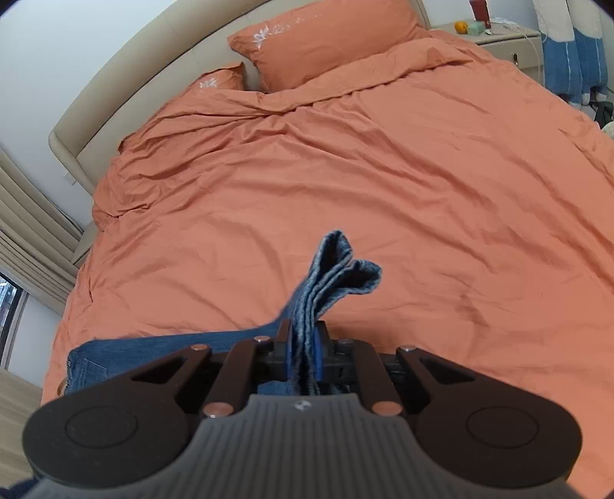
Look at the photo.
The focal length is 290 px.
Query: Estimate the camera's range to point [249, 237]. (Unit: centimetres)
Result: 54.4 centimetres
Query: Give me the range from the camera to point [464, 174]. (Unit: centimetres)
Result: 37.3 centimetres
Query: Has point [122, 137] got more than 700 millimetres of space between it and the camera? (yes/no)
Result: Yes
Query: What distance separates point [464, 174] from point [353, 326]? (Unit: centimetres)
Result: 28.3 centimetres
